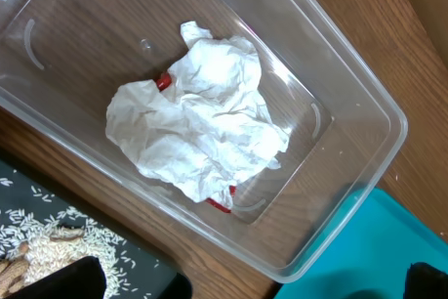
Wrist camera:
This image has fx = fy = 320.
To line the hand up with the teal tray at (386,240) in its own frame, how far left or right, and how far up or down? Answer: You'd move 0.179 m to the right and 0.218 m down.
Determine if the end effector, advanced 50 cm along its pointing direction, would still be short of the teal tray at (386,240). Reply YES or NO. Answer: NO
